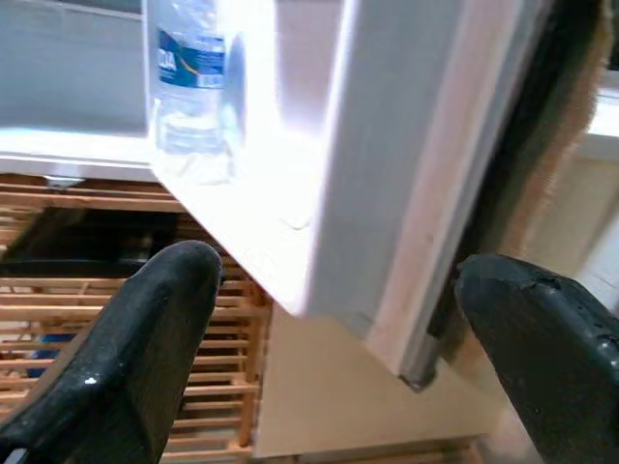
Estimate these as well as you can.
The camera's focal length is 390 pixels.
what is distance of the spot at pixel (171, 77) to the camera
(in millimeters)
About 346 millimetres.
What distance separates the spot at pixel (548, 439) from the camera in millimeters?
About 73 millimetres.
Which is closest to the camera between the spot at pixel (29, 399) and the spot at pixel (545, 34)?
The spot at pixel (29, 399).
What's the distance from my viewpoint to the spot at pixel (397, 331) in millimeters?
About 263 millimetres.
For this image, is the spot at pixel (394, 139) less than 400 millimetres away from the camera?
Yes.
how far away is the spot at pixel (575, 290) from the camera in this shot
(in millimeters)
About 71 millimetres.
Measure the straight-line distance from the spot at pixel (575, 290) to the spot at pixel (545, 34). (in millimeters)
About 154 millimetres.
